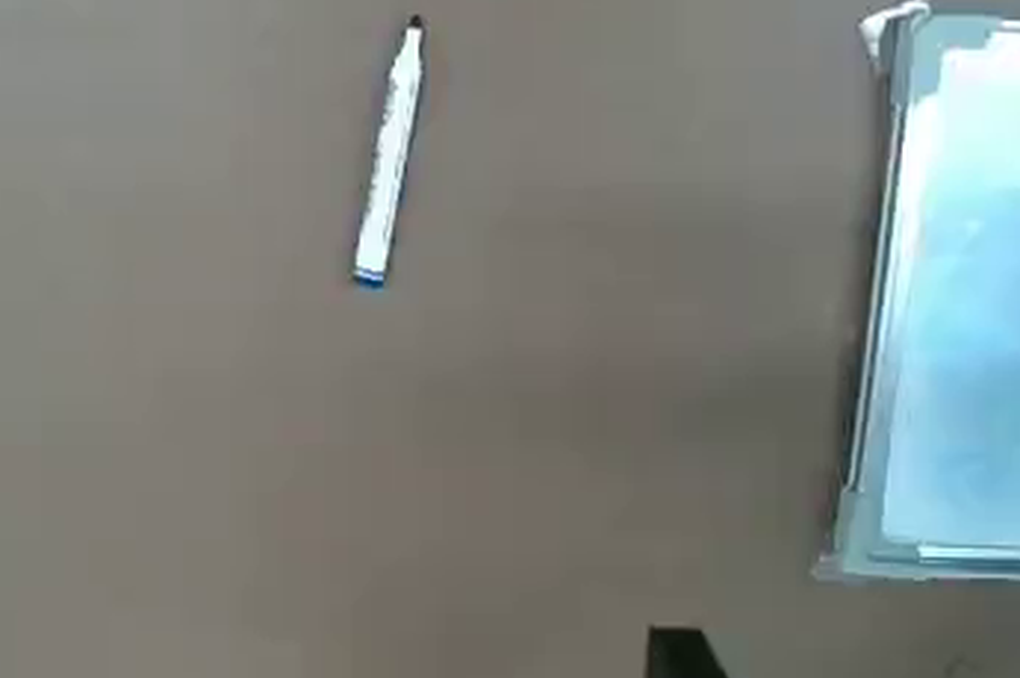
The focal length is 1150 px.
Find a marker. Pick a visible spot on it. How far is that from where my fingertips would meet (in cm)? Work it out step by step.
Where the fingertips would meet: pixel (315, 644), depth ≈ 15.6 cm
Marker: pixel (408, 72), depth ≈ 57.1 cm
Forward = object depth − fingertip depth = 57.1 − 15.6 = 41.5 cm
Right of the fingertips ≈ 2.4 cm
Down from the fingertips ≈ -15.1 cm
Distance = √(forward² + right² + down²) = √(41.5² + 2.4² + (-15.1)²) = 44.2 cm
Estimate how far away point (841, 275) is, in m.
0.596
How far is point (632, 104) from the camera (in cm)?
58.1
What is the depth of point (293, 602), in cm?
61.7
